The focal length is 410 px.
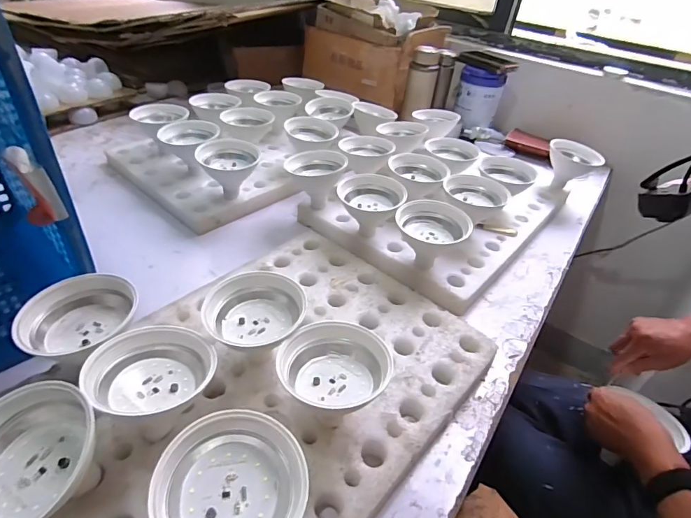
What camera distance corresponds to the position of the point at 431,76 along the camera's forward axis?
1.110 meters

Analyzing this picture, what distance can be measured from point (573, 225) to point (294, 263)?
0.618 m

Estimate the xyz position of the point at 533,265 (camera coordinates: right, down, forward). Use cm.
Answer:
(34.9, 1.1, 76.7)

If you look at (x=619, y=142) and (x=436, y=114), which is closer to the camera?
(x=436, y=114)

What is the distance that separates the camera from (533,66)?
115.1cm

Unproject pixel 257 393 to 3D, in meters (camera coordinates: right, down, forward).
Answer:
(-0.102, 0.155, 0.476)

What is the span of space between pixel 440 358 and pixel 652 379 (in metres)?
0.815

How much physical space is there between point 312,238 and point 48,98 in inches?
29.80

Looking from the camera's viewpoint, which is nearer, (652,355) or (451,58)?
(652,355)

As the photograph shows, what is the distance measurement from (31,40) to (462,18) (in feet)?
4.744

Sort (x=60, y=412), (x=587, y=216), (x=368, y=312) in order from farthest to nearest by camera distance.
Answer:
1. (x=587, y=216)
2. (x=368, y=312)
3. (x=60, y=412)

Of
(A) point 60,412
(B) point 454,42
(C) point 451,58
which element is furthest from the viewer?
(B) point 454,42

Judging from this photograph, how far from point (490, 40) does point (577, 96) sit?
30.0cm

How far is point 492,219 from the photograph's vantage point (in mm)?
782

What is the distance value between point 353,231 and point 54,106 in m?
0.801

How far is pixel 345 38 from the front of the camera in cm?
114.1

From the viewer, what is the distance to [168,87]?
4.074 ft

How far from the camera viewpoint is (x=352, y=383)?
1.419 feet

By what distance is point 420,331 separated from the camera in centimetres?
56.4

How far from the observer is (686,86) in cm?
100.4

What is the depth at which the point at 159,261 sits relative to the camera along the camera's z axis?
2.226ft

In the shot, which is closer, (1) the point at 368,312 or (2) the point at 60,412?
(2) the point at 60,412

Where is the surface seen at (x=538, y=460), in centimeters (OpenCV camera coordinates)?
(27.2, 28.3, 58.4)
